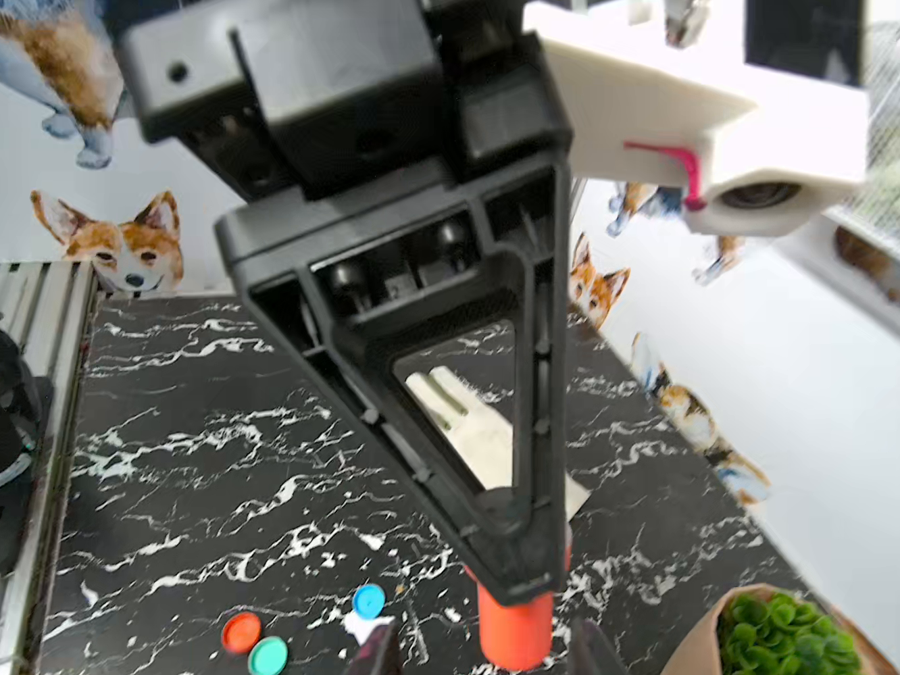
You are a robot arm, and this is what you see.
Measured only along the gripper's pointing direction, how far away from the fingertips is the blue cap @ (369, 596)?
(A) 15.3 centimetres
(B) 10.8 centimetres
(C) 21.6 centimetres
(C) 21.6 centimetres
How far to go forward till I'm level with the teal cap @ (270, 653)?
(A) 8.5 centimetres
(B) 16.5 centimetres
(B) 16.5 centimetres
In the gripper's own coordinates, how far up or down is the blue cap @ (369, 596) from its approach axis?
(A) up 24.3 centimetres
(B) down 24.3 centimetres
(B) down 24.3 centimetres
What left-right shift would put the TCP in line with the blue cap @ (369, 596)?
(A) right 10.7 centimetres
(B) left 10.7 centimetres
(B) left 10.7 centimetres
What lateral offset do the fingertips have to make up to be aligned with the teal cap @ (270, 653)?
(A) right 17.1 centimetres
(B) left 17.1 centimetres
(B) left 17.1 centimetres
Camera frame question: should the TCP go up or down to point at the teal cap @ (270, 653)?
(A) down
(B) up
(A) down
